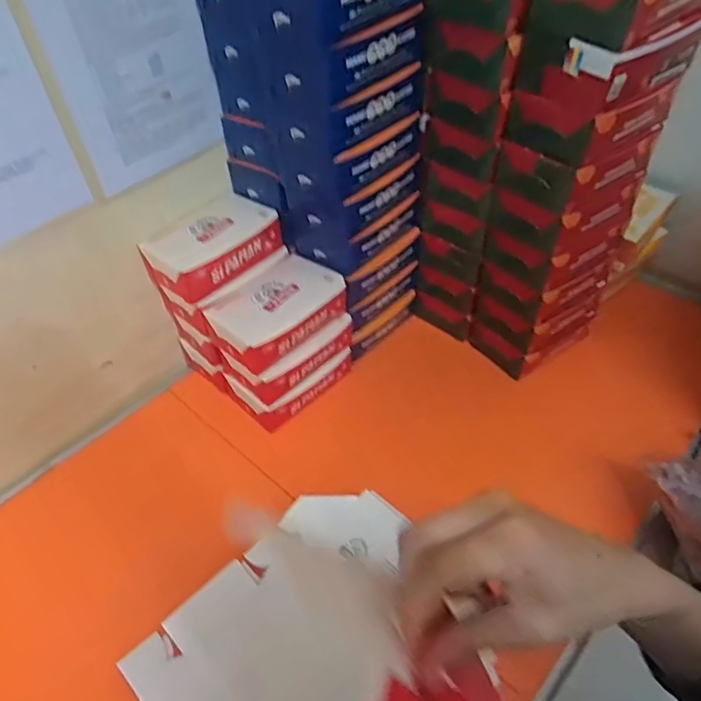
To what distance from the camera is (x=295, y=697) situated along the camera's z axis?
566 millimetres

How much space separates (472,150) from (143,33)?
1.414 ft

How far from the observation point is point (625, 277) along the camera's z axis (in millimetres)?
906

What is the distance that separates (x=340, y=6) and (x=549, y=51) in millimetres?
225

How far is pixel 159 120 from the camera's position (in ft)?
2.34

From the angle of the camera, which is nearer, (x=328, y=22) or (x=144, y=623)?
(x=328, y=22)

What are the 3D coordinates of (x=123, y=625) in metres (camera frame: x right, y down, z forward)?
(-0.393, 0.474, 0.906)

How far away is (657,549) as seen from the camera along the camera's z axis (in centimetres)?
69.4

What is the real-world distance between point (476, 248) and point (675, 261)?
0.47 meters

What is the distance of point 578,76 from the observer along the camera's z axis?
0.59 m

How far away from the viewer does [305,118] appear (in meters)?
0.65

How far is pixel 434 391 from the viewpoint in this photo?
3.378ft

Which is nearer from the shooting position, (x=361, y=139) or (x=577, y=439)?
(x=361, y=139)

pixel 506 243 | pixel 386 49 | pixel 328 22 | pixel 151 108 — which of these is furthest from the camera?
pixel 506 243

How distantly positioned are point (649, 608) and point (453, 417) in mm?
753

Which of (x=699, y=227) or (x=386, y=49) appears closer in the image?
(x=386, y=49)

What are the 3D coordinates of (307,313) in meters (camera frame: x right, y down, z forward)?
(-0.062, -0.051, 0.764)

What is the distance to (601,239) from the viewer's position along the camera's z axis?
0.78 m

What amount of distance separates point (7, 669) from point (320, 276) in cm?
75.6

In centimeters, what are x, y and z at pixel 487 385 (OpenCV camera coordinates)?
(23.3, 6.1, 94.3)

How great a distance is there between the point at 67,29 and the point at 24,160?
14.7 cm

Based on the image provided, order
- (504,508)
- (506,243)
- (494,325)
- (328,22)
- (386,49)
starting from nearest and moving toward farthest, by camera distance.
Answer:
(504,508), (328,22), (386,49), (506,243), (494,325)

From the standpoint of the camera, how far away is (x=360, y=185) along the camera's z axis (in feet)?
2.33
